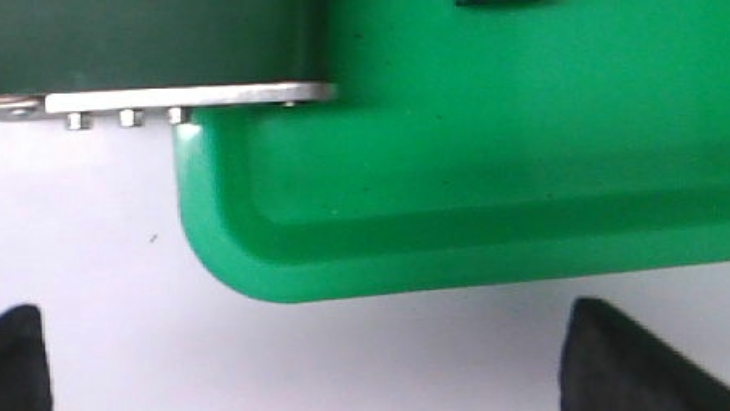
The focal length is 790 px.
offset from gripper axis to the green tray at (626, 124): 11.5 cm right, then 2.6 cm down.
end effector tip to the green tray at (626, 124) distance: 22.1 cm.
